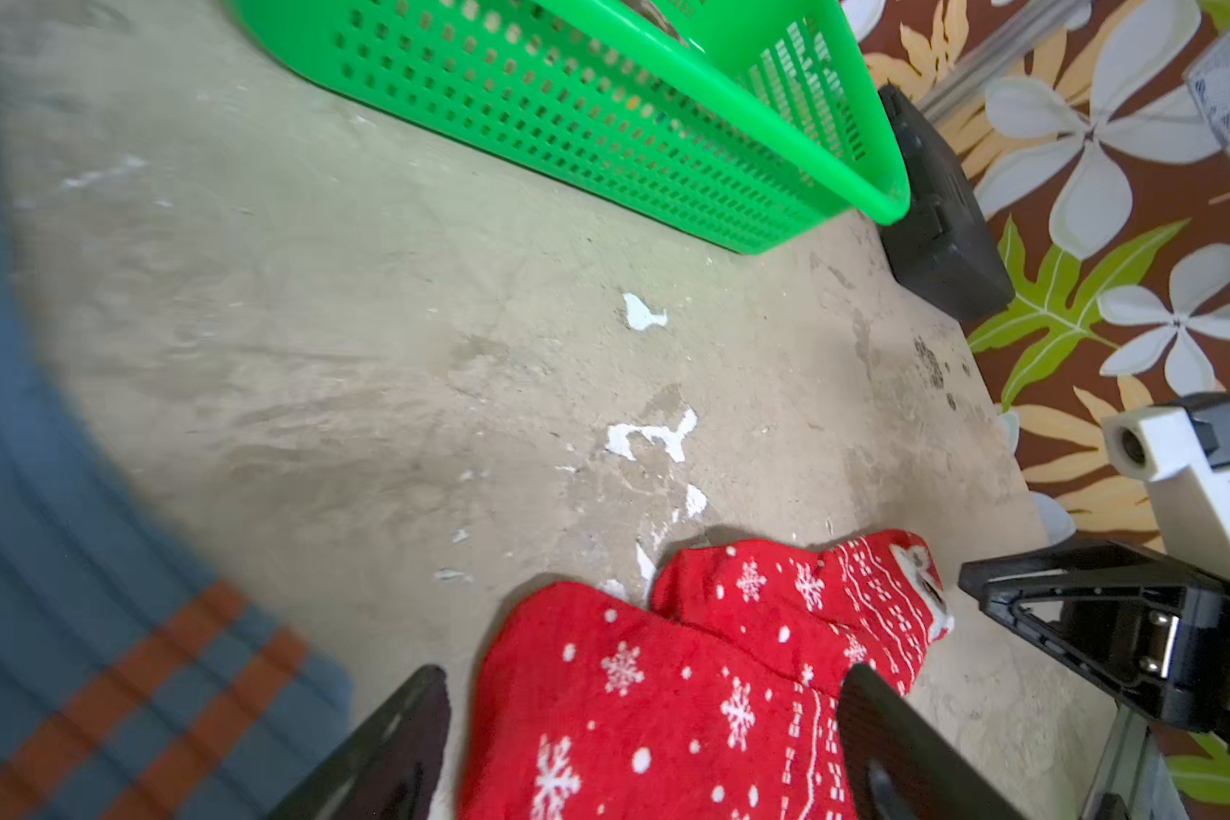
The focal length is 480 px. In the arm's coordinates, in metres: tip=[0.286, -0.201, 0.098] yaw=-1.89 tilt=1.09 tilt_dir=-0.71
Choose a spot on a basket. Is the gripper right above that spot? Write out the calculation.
Basket: at (635, 125)
Going straight down, the gripper lands at: (497, 697)
Gap right in the image ≈ 0.007 m
Gap up in the image ≈ 0.210 m
Image right, in the arm's axes = (cos(yaw), sin(yaw)) = (cos(-1.89), sin(-1.89)) = (-0.314, -0.949)
Image up, in the arm's axes = (-sin(yaw), cos(yaw)) = (0.949, -0.314)
Move = gap right × image right + gap up × image up = 0.007 × (-0.314, -0.949) + 0.210 × (0.949, -0.314) = (0.197, -0.073) m
New position = tip + move = (0.286, -0.201) + (0.197, -0.073) = (0.483, -0.274) m
Length of the move = √(0.197² + (-0.073)²) = 0.210 m
Lined up (within 0.02 m)? 0.210 ≥ 0.02, so no
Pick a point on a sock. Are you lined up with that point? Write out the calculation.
Sock: at (845, 606)
Going straight down, the gripper lands at: (497, 697)
Gap right in the image ≈ 0.189 m
Gap up in the image ≈ 0.043 m
Image right, in the arm's axes = (cos(yaw), sin(yaw)) = (cos(-1.89), sin(-1.89)) = (-0.314, -0.949)
Image up, in the arm's axes = (-sin(yaw), cos(yaw)) = (0.949, -0.314)
Move = gap right × image right + gap up × image up = 0.189 × (-0.314, -0.949) + 0.043 × (0.949, -0.314) = (-0.019, -0.193) m
New position = tip + move = (0.286, -0.201) + (-0.019, -0.193) = (0.267, -0.394) m
Length of the move = √((-0.019)² + (-0.193)²) = 0.194 m
Lined up (within 0.02 m)? 0.194 ≥ 0.02, so no
